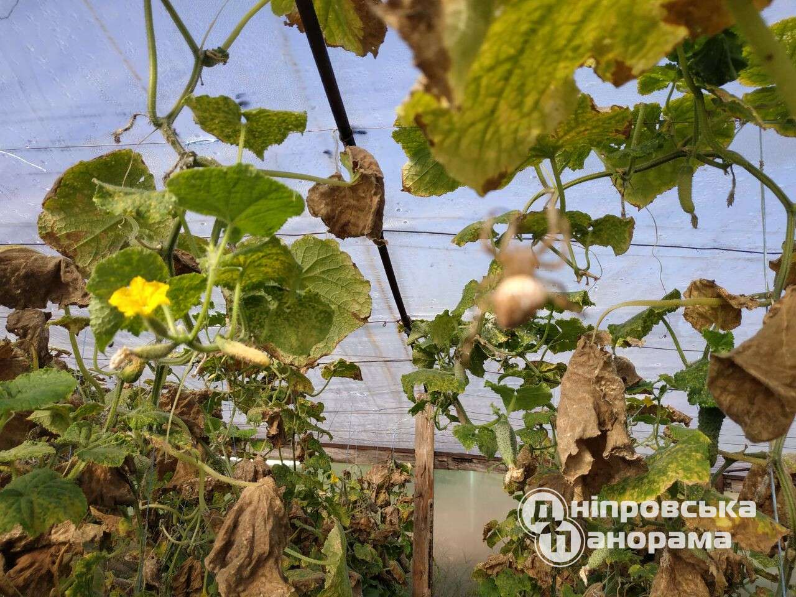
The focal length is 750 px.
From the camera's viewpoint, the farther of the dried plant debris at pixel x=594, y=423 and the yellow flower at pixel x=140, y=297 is the dried plant debris.
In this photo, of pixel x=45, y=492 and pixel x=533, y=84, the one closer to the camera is pixel x=533, y=84.
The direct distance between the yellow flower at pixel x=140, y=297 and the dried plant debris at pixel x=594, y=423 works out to 41.1 cm.
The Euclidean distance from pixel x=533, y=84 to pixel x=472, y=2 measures 6.6 cm.
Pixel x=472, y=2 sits 36.4 cm from the camera.
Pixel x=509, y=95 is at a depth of 40.8 cm.
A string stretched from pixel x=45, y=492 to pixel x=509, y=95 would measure 68.8 cm.
